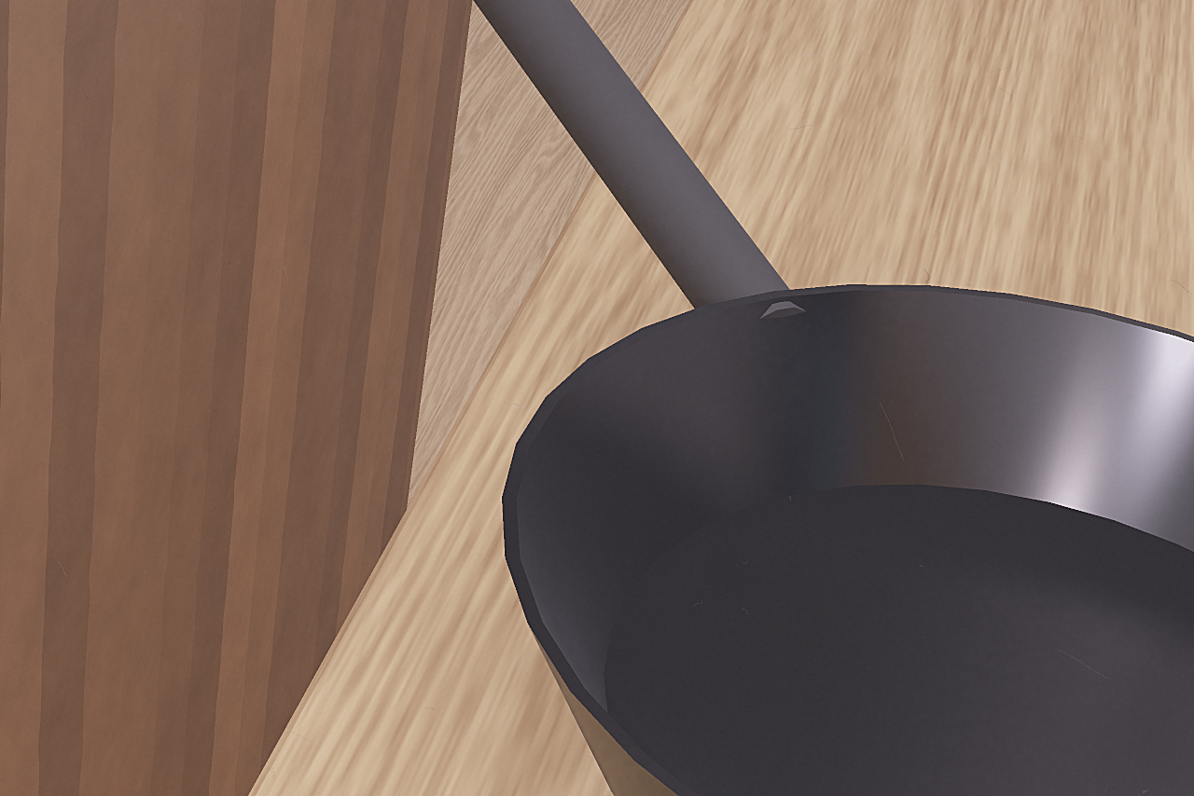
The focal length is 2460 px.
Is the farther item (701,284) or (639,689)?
(701,284)

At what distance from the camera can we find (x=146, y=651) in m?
1.440

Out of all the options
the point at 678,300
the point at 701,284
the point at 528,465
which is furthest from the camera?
the point at 678,300

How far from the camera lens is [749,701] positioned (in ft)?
1.707

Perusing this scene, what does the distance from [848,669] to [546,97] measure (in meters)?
0.196

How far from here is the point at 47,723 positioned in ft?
4.221

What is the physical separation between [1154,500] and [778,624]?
11.3cm

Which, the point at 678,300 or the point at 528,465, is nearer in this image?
the point at 528,465

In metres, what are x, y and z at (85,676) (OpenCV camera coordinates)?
(-0.278, 0.151, 1.332)

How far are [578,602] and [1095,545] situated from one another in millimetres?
144

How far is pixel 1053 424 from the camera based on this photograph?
1.985ft

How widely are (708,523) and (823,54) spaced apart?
0.994 ft

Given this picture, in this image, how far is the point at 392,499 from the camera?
2064 mm

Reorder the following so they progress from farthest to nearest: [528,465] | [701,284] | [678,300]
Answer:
[678,300]
[701,284]
[528,465]

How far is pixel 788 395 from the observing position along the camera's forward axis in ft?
1.935

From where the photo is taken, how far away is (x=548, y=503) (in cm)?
51.8

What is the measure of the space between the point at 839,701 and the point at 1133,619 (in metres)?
0.085

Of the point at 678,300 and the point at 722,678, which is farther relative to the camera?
the point at 678,300

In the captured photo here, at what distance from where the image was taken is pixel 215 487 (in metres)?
1.501

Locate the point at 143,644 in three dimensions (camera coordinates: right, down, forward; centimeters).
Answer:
(-26.4, 14.4, 142.8)

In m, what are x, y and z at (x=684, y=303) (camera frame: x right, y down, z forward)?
(0.024, -0.026, 0.672)

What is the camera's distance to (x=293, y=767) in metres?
0.487

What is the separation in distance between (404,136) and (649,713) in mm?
1297
